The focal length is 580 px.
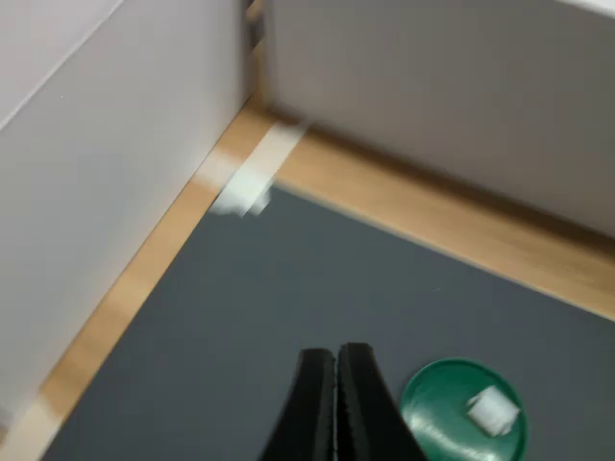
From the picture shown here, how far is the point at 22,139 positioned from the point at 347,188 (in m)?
0.275

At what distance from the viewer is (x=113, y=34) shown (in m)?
0.340

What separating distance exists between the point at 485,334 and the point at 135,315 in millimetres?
268

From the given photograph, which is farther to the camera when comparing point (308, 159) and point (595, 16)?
point (308, 159)

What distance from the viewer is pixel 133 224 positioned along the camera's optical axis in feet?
1.484

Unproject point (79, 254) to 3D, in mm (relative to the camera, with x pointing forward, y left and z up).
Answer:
(400, 156, -16)

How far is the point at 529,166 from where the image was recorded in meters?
0.473

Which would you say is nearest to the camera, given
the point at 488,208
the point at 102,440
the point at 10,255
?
the point at 10,255

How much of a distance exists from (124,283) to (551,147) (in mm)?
346

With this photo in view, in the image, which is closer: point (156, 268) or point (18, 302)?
point (18, 302)

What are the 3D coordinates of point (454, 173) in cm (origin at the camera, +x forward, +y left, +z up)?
(52.0, -12.9, 5.2)

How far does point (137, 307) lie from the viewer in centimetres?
45.2

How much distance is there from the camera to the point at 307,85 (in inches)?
20.21

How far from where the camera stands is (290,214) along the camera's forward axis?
0.496m

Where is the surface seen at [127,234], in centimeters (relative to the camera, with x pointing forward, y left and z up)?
(45.1, 14.0, -0.2)

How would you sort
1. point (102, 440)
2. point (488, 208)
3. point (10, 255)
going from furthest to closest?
point (488, 208), point (102, 440), point (10, 255)

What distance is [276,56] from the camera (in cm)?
50.2

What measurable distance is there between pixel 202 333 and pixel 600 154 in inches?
12.72

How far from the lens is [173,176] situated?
0.483 meters

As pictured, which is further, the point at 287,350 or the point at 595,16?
the point at 287,350

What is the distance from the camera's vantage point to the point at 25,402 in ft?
1.346

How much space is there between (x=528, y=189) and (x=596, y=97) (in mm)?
114

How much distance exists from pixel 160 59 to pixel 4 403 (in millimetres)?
251
